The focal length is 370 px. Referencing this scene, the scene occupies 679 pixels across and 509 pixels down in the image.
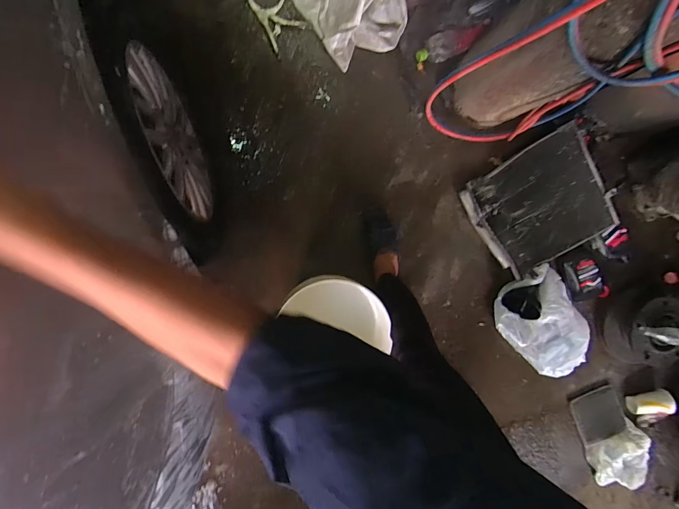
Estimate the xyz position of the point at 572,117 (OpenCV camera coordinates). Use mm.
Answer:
(694, -409, 1102)

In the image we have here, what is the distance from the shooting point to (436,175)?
1.229 metres

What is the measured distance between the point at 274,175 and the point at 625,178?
44.68 inches

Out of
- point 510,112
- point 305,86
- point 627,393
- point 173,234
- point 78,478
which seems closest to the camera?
point 78,478

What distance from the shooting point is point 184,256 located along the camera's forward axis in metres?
0.603

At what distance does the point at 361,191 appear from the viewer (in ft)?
3.935

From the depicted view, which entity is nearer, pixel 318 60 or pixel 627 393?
pixel 318 60

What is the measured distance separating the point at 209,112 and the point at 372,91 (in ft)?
1.645

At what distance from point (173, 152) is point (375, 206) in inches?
24.84

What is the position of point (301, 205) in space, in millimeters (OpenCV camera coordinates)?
(-123, -159, 1192)

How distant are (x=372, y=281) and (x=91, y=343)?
830 millimetres

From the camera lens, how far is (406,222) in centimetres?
123.9

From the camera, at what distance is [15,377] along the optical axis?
30.9 centimetres

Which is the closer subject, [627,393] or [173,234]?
[173,234]

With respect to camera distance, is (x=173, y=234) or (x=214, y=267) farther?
(x=214, y=267)

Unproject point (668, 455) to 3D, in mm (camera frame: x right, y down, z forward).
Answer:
(1148, 703, 1290)

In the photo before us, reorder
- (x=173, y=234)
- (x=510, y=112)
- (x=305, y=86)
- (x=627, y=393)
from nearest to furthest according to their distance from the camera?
(x=173, y=234) → (x=510, y=112) → (x=305, y=86) → (x=627, y=393)

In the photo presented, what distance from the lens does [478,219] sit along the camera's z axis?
1247mm

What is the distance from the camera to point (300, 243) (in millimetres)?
1191

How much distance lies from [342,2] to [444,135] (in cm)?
49.2

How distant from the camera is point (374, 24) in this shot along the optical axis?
1123mm

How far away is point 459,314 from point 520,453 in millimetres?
572

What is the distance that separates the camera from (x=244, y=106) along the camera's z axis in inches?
44.19
